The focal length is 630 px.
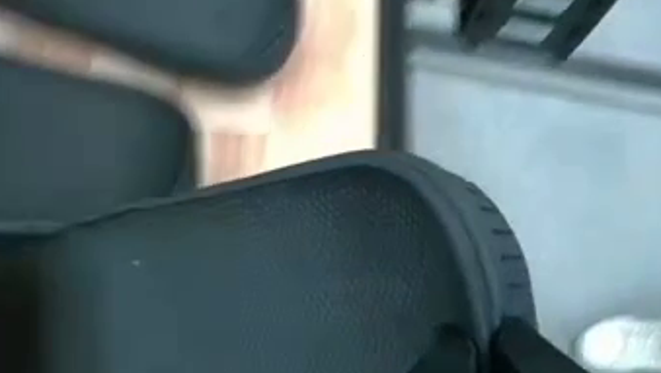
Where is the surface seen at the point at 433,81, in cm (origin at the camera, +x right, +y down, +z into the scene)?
(23.2, -23.1, 139.9)

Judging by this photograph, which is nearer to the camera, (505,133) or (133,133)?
(133,133)

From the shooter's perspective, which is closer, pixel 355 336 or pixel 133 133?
pixel 355 336

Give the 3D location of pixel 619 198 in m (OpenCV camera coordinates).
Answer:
(0.649, 0.024, 1.343)

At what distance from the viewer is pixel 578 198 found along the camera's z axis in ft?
4.362

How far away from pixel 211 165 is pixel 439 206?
23.4 centimetres

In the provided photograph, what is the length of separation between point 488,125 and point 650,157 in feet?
1.343

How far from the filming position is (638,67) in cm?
151.6

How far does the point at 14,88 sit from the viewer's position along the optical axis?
313 mm

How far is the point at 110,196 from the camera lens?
11.58 inches

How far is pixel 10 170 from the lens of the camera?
296 millimetres

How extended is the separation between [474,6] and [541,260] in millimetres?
813

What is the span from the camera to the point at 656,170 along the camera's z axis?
1391 mm

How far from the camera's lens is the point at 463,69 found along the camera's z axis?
142.6cm

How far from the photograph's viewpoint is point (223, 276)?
162mm

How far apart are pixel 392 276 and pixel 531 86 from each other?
1.407 meters

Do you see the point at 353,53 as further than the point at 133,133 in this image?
Yes

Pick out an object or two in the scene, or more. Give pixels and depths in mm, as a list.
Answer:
- white shoe (638, 340): 1127 mm
- held slide (194, 354): 166 mm
